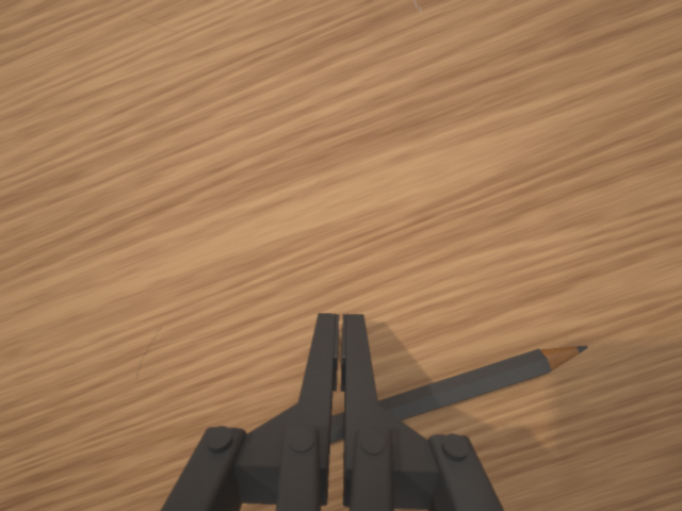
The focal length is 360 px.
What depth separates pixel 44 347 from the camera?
120 mm

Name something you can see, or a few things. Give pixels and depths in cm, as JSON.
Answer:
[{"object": "pencil", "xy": [469, 384], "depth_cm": 10.5}]

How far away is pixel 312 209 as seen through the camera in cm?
11.5

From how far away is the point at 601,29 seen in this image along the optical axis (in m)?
0.11

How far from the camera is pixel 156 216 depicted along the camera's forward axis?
117 millimetres

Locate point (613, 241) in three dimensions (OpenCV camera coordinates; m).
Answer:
(0.083, -0.004, 0.110)

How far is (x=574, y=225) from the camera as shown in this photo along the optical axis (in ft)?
0.36

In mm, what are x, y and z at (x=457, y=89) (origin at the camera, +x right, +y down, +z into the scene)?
(36, -51, 112)

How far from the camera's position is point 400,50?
11.2 centimetres

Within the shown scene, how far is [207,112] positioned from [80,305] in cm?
7.6

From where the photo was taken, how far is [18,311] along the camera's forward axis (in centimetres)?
12.0

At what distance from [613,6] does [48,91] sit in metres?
0.18

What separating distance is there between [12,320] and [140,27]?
0.11 m

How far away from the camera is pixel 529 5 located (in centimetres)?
11.0
